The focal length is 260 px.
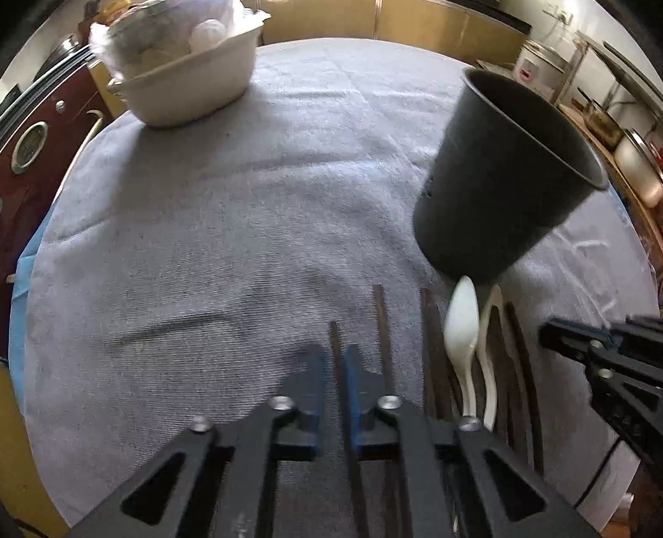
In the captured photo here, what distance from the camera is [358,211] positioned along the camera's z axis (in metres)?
0.16

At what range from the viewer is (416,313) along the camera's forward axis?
0.447 ft

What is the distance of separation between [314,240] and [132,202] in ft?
0.53

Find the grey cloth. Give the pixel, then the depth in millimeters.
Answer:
(203, 231), 156 millimeters

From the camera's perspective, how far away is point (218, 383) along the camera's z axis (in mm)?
117

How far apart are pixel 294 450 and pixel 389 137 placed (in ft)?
0.73

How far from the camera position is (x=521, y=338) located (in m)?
0.13

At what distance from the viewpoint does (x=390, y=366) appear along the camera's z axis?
123 mm

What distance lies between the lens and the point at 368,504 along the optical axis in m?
0.09

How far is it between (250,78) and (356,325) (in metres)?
0.29

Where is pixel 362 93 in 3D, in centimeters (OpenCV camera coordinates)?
(3.4, -19.2, 23.8)

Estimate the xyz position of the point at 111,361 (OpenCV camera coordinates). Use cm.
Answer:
(-14.1, 5.6, 11.5)

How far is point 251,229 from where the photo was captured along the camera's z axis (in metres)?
0.16

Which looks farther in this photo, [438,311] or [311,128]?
[311,128]

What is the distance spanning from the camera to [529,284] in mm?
146

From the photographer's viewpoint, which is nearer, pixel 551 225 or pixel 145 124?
pixel 551 225

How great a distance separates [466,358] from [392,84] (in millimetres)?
304

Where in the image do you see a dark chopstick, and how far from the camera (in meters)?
(334, 335), 0.130 meters
